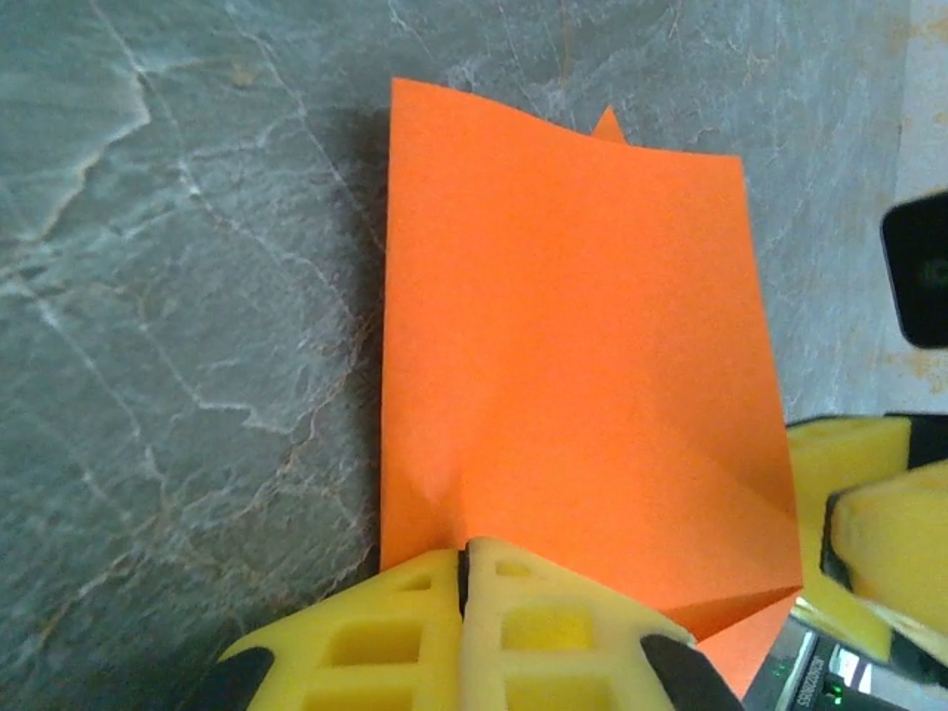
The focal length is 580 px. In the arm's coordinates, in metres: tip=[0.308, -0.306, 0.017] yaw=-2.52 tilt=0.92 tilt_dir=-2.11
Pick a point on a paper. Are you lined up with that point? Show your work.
Paper: at (581, 399)
Where the gripper would land if lowered vertically: (447, 561)
Error right in the image ≈ 0.030 m
Error up in the image ≈ 0.024 m
Image right, in the arm's axes = (cos(yaw), sin(yaw)) = (cos(-2.52), sin(-2.52)) = (-0.813, -0.582)
Image up, in the arm's axes = (-sin(yaw), cos(yaw)) = (0.582, -0.813)
Move = error right × image right + error up × image up = 0.030 × (-0.813, -0.582) + 0.024 × (0.582, -0.813) = (-0.010, -0.037) m
New position = tip + move = (0.308, -0.306) + (-0.010, -0.037) = (0.298, -0.343) m
Length of the move = √((-0.010)² + (-0.037)²) = 0.038 m
Lined up (within 0.02 m)? 0.038 ≥ 0.02, so no
